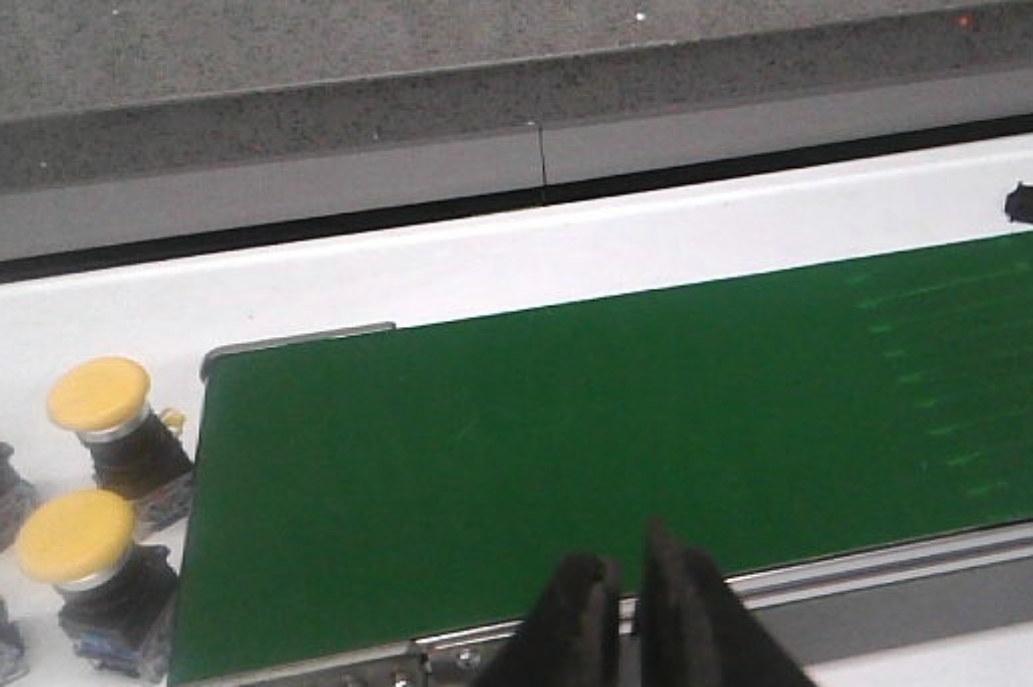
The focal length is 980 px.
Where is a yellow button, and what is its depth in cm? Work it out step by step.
Location: (99, 394)
Edges: (49, 394), (145, 394)
Size in pixels = 145 - 49 = 96 px
Actual size: about 3.7 cm
Distance from the camera = focal length * actual size / size in pixels = 980 * 3.7 / 96 = 37.8 cm
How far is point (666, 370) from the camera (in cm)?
39.7
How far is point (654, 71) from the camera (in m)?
0.541
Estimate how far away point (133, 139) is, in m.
0.513
